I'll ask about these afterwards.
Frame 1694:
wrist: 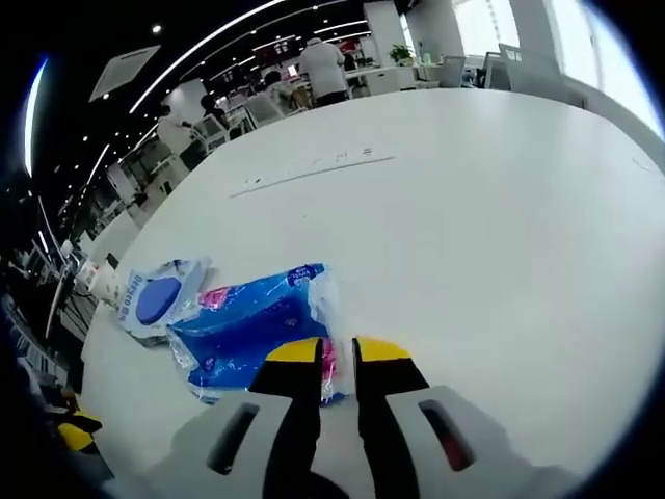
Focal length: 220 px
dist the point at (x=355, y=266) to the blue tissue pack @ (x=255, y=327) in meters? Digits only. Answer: 0.093
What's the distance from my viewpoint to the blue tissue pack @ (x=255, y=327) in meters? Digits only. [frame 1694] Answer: 0.130
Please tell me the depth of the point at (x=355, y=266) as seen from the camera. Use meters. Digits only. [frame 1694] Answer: 0.180
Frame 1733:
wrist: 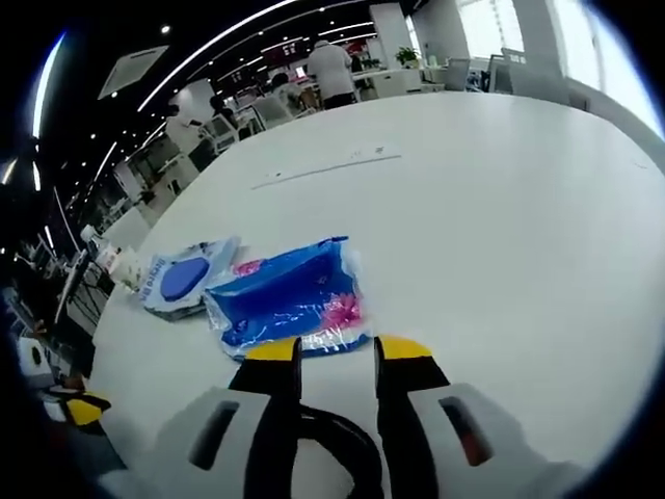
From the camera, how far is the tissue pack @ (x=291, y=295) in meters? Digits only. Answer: 0.175
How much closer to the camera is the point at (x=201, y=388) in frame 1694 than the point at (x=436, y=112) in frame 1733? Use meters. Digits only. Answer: 0.341
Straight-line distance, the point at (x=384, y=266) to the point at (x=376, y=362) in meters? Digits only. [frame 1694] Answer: 0.095
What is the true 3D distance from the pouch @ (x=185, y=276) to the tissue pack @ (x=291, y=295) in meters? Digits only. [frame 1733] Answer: 0.191
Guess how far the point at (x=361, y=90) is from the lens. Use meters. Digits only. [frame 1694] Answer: 2.461
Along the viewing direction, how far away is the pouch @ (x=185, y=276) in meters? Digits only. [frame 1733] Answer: 0.254
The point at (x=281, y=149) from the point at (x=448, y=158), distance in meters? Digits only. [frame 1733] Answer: 0.440
